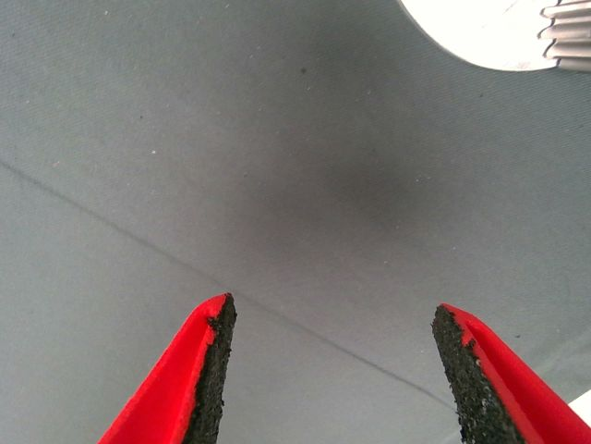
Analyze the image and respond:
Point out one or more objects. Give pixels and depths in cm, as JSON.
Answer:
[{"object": "disc", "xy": [479, 32], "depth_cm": 14.1}]

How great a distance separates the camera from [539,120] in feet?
0.538

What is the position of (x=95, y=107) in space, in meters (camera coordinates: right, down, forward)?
(-0.088, -0.050, 0.151)

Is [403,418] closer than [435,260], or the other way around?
[435,260]

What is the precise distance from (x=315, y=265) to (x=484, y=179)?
0.309ft

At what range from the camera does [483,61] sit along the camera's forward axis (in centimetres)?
14.7

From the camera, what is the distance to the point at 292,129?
0.160 m

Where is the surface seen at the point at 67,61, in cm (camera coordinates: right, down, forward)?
(-9.4, -6.6, 14.3)

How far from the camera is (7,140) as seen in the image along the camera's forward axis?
15.5 centimetres

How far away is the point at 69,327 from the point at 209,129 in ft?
0.461

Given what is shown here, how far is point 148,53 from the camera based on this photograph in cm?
14.4

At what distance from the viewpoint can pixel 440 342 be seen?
9.4 cm

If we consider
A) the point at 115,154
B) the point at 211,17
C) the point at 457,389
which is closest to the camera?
the point at 457,389

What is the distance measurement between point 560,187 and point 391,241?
0.088m

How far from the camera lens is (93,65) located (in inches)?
5.68

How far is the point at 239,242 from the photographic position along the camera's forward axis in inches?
7.18

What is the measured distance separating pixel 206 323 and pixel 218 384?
1.3 centimetres

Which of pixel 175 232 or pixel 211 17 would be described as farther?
pixel 175 232
